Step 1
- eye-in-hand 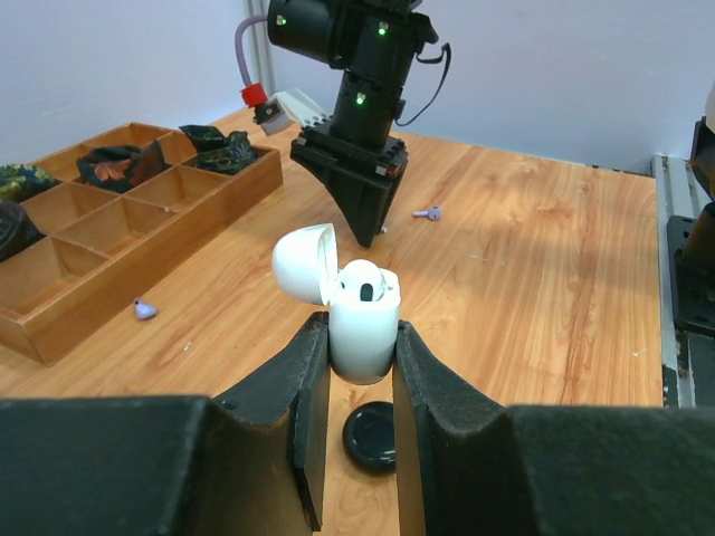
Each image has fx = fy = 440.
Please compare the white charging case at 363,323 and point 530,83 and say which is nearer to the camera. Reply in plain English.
Closer: the white charging case at 363,323
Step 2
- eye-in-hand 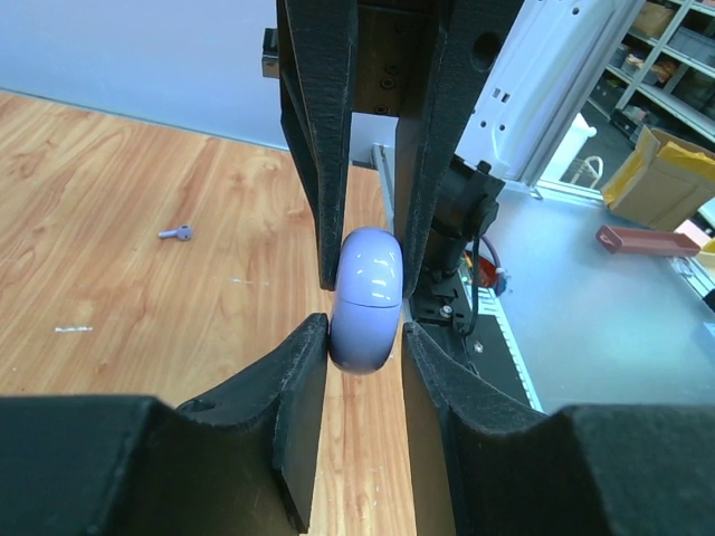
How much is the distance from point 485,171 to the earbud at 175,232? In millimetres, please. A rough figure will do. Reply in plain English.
About 325 mm, straight-line.
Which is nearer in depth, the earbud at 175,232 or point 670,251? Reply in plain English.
I'd say the earbud at 175,232.
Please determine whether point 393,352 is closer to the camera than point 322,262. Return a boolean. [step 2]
false
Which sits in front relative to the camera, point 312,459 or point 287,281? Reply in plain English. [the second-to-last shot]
Point 312,459 is closest.
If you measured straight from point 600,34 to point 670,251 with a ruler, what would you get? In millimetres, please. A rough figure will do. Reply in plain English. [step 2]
Around 374 mm, point to point.
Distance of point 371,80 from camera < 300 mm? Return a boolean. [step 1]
false
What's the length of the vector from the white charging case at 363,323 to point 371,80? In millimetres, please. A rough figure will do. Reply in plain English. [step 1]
Looks like 311 mm.
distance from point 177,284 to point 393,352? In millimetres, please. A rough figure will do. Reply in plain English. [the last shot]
Somewhere around 219 mm.
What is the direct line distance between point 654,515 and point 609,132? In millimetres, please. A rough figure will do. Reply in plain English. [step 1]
That's roughly 781 mm.
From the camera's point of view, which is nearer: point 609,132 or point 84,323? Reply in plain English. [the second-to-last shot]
Point 84,323 is nearer the lens.
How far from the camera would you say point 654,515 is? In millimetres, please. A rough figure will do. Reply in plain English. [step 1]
Point 654,515 sits about 29 mm away.
